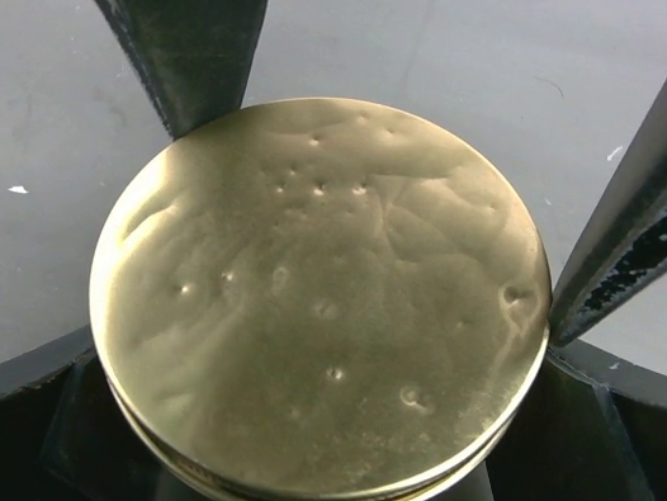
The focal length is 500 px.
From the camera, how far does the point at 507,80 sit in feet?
0.722

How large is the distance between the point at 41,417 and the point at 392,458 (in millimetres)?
53

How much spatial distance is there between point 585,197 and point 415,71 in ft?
0.289

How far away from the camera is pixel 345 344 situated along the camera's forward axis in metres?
0.080

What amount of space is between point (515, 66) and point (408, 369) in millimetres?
193

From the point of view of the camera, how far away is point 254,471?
0.229 feet

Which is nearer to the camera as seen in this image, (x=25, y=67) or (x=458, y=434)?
(x=458, y=434)

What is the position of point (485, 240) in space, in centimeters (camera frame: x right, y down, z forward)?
(2.7, -0.2, 9.1)

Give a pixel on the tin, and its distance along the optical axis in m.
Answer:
(321,307), 0.083 m

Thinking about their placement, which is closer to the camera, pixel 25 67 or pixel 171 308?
pixel 171 308

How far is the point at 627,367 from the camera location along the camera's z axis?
0.286ft

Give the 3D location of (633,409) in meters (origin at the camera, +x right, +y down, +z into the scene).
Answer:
(0.039, 0.021, 0.066)

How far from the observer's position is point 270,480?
0.069 metres

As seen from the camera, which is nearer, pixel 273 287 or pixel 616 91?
pixel 273 287

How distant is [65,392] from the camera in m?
0.080

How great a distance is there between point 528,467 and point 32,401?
3.53 inches

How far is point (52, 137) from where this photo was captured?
181 millimetres

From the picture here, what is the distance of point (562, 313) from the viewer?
0.081 m
